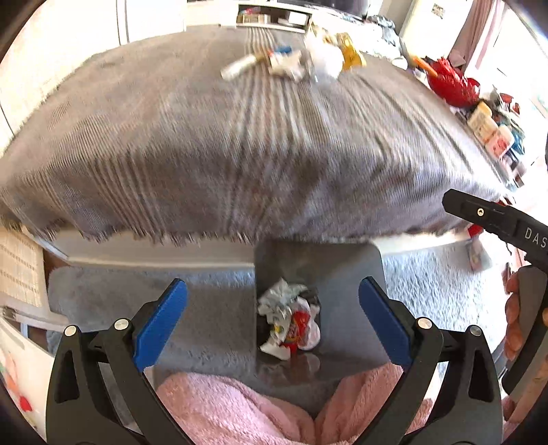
Estimate the camera's range to the grey striped cloth located at (x=240, y=154). Roughly is fine. Spell it out.
fourteen centimetres
Which object has the greater depth, the dark grey bin located at (x=346, y=271) or point (x=254, y=151)?
the dark grey bin located at (x=346, y=271)
how about point (x=163, y=331), is it farther than 4 centimetres from the camera
Write 1 for yes and 0 for no.
1
Which is closer: point (x=139, y=199), point (x=262, y=329)?
point (x=139, y=199)
Please report the distance between the lens and point (x=317, y=115). Roughly is fine. Spell it out.
seventeen centimetres
What's the z-distance of point (x=177, y=125) from the camera? Roughly is fine. Spell it out.
fourteen centimetres
Judge whether point (x=343, y=187) lies more than 10 centimetres away from the camera. Write 1 for yes and 0 for no.
1
